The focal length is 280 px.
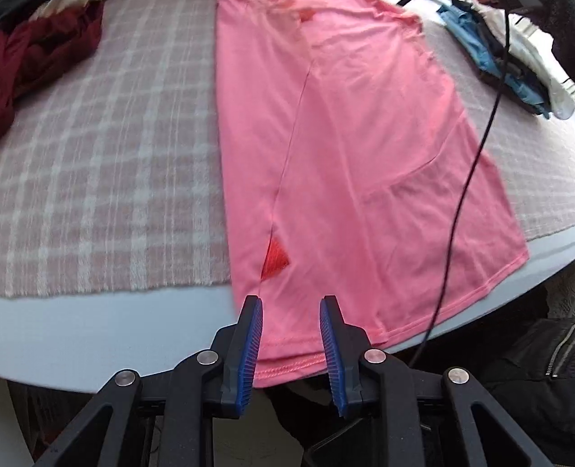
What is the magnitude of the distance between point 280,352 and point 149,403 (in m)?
0.132

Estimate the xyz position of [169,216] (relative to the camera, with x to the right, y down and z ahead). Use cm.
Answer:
(-9.3, -1.3, 20.7)

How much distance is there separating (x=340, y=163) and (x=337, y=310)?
164 millimetres

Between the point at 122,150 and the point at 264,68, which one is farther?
the point at 264,68

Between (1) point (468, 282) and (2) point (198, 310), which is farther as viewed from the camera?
(1) point (468, 282)

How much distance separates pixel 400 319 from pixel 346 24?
0.402 m

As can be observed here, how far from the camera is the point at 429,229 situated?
0.797ft

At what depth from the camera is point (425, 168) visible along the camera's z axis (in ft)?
0.870

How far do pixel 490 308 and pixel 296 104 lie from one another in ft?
0.991

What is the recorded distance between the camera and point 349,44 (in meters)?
0.308

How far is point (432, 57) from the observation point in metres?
0.348

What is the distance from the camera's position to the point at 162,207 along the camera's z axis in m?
0.207

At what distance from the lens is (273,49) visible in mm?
278

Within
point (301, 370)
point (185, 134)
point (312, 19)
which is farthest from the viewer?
point (312, 19)

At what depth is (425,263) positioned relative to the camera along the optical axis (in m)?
0.232

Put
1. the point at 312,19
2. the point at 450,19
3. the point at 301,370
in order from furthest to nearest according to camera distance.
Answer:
the point at 450,19 → the point at 312,19 → the point at 301,370

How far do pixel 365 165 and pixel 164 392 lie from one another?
23.7cm

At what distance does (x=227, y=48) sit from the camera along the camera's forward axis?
267mm

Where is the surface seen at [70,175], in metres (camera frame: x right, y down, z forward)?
(-0.204, -0.053, 0.198)

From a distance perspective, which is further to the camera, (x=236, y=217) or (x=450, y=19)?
(x=450, y=19)

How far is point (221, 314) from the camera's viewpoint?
19.4 cm

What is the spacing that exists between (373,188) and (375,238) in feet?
0.155

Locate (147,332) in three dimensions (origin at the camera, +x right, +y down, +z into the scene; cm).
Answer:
(-10.5, 7.4, 18.0)
